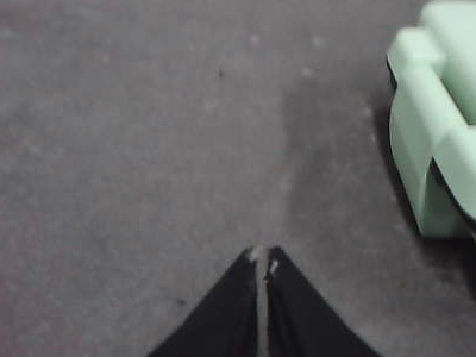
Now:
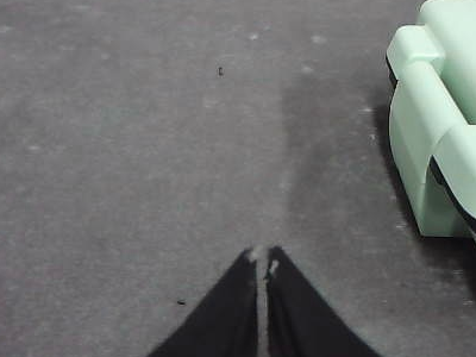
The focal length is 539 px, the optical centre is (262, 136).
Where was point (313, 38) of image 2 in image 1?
[314, 41]
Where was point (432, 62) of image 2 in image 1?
[432, 64]
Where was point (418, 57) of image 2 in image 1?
[418, 59]
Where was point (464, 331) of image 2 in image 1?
[464, 331]
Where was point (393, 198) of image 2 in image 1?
[393, 199]
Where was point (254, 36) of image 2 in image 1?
[254, 39]
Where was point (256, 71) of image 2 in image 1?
[256, 74]
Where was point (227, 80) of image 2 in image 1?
[228, 82]
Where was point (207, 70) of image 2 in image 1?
[208, 73]
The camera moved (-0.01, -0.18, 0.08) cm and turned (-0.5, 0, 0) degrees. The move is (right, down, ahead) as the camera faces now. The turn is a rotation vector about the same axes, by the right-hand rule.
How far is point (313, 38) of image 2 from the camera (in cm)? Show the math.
Match in image 1: (314, 41)
Lens distortion: small
Without the rotation = (314, 41) rotated by (0.5, 0, 0) degrees = (314, 36)
Parallax in y = 36 − 38 = -2 px, too small to triangulate
Depth ≈ 53.5 cm
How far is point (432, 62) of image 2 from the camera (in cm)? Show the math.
Match in image 1: (432, 64)
Lens distortion: small
Without the rotation = (432, 64) rotated by (0.5, 0, 0) degrees = (432, 59)
Parallax in y = 59 − 62 = -3 px, too small to triangulate
Depth ≈ 32.2 cm
